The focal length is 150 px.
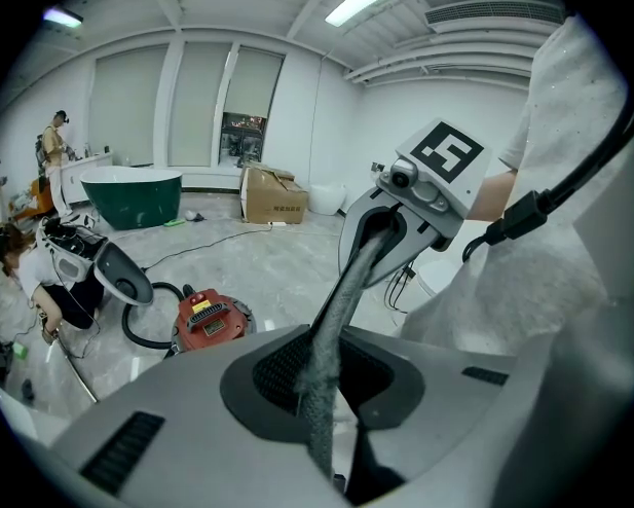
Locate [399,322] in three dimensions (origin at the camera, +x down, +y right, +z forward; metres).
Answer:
(0.565, 0.674, 1.132)

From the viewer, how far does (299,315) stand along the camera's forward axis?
0.991 m

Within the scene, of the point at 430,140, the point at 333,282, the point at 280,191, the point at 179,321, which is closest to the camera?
the point at 430,140

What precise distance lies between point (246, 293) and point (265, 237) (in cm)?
77.9

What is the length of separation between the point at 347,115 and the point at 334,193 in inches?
63.72

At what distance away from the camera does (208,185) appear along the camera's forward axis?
7.189 feet

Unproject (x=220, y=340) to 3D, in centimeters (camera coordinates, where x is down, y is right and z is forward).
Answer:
(24.9, -27.4, 36.7)

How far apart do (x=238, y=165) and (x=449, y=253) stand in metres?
3.345

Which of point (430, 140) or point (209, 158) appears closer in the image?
point (430, 140)

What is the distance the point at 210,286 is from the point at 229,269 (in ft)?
0.692

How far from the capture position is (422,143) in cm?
11.2

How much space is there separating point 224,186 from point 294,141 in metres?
1.452

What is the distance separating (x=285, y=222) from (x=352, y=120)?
244.0cm

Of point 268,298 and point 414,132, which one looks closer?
point 268,298

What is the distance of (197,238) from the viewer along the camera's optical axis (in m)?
1.294

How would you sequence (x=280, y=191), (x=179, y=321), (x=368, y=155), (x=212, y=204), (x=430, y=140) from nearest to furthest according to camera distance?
(x=430, y=140) → (x=179, y=321) → (x=280, y=191) → (x=212, y=204) → (x=368, y=155)

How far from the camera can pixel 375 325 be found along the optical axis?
1.072 metres

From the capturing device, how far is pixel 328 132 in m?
2.395

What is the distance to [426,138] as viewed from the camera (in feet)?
0.357

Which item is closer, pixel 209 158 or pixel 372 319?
pixel 372 319

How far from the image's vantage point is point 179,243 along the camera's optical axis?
3.803 ft

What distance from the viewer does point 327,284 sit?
1307 millimetres

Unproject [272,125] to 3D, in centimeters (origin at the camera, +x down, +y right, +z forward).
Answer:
(-211.3, -72.9, 206.5)
